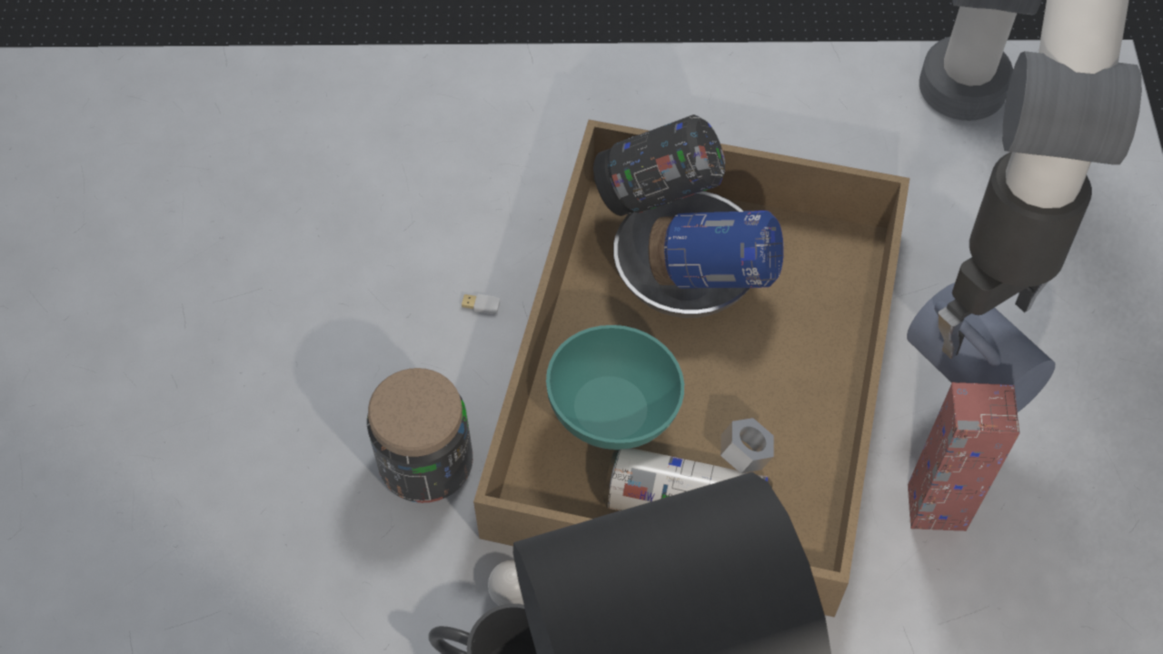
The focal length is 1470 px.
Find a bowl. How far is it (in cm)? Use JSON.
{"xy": [614, 386], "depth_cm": 126.8}
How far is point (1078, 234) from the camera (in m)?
1.391
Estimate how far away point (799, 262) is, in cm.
137.2
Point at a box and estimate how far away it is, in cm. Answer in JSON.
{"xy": [962, 455], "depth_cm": 111.5}
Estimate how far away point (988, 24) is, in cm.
136.8
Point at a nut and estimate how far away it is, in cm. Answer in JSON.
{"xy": [751, 438], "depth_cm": 122.8}
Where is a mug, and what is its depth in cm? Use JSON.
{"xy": [982, 351], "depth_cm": 112.9}
